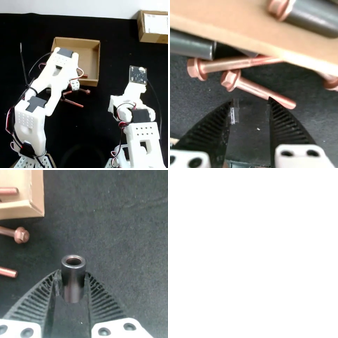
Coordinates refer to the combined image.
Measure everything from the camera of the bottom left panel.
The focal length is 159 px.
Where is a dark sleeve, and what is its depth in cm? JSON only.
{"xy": [73, 267], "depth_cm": 11.8}
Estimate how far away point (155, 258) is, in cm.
18.4
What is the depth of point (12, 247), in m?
0.21
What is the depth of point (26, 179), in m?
0.21
